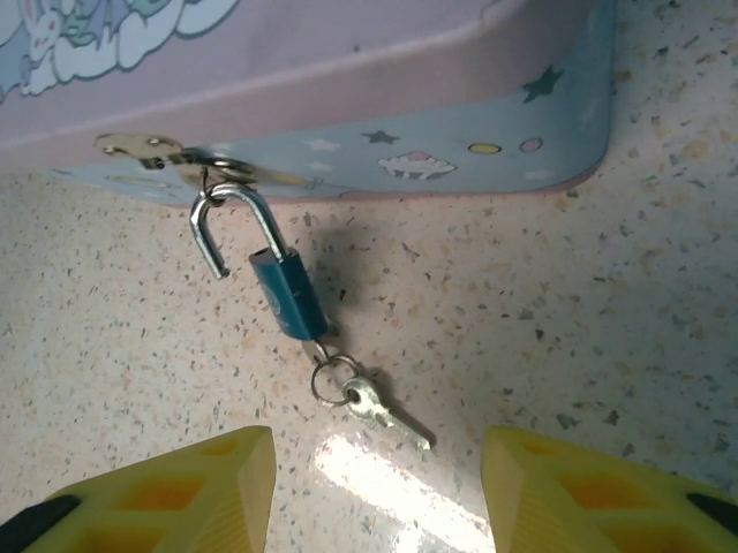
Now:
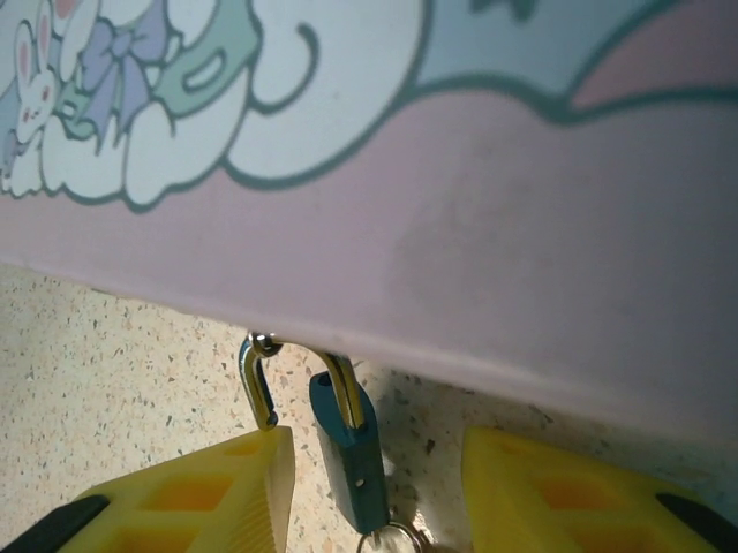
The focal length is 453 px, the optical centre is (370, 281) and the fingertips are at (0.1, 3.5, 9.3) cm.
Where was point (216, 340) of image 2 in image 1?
[179, 258]
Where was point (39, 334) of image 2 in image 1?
[15, 294]
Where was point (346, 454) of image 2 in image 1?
[280, 269]
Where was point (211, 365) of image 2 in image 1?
[176, 279]
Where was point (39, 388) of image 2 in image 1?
[19, 340]
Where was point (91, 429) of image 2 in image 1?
[73, 359]
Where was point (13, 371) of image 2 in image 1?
out of view
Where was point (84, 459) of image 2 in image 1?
[69, 386]
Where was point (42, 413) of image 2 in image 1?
[23, 360]
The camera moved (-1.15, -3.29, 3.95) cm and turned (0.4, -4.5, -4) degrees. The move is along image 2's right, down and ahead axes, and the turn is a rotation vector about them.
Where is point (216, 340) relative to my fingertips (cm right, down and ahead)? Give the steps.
Match in image 1: (179, 258)
Lens distortion: small
Corrected for the turn = (179, 258) rotated by (-0.4, 4.5, 4) degrees = (222, 250)
Shift in y = 250 - 340 = -90 px
Pixels from centre = 250 - 281 = -31 px
Depth = (focal length * move down - pixels from centre * move ahead) / shift = (453 * (-3.29) - (-31) * 3.95) / (-90) = (-1490.37 - (-122.45)) / (-90) = -1367.92 / (-90) = 15.2 cm
Right of the camera = (x - centre x) * depth / focal length = (216 - 370) * 15.2 / 453 = -5.2 cm
Down from the camera = (y - centre y) * depth / focal length = (340 - 281) * 15.2 / 453 = 2.0 cm
Offset = (right, down, depth) - fingertips = (-5.2, 2.0, 15.2) - (0.1, 3.5, 9.3) = (-5.3, -1.5, 5.9) cm
Is that point where the fingertips would close? no
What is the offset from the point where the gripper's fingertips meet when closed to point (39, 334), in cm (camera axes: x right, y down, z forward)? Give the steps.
Match in image 1: (15, 294)
Lens distortion: small
Corrected for the turn = (15, 294) rotated by (-0.4, 4.5, 4) degrees = (69, 274)
Shift in y = 274 - 334 = -60 px
Pixels from centre = 274 - 281 = -7 px
Depth = (focal length * move down - pixels from centre * move ahead) / shift = (453 * (-3.29) - (-7) * 3.95) / (-60) = (-1490.37 - (-27.65)) / (-60) = -1462.72 / (-60) = 24.4 cm
Right of the camera ≈ -18.1 cm
Down from the camera ≈ 2.9 cm
Offset = (right, down, depth) - fingertips = (-18.1, 2.9, 24.4) - (0.1, 3.5, 9.3) = (-18.2, -0.6, 15.1) cm
Is that point where the fingertips would close? no
